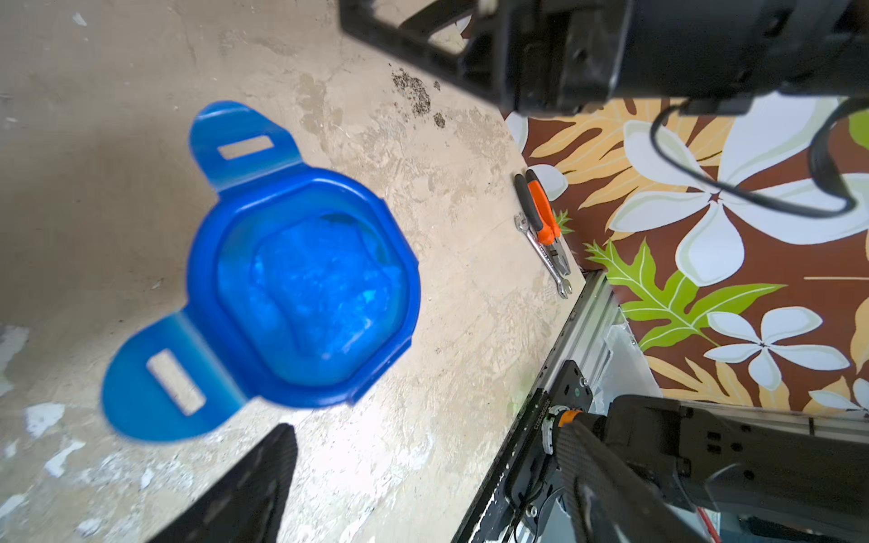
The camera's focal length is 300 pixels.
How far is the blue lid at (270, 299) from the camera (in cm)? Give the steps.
True size: about 8.2 cm
Opposite edges: (188, 271), (407, 347)
Size in the image = sqrt((407 - 188)^2 + (347 - 271)^2) = 232 px
Depth = focal length * true size / size in the image = 300 * 8.2 / 232 = 10.6 cm
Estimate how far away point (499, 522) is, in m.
0.321
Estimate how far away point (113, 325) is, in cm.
18.3
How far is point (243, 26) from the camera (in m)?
0.266
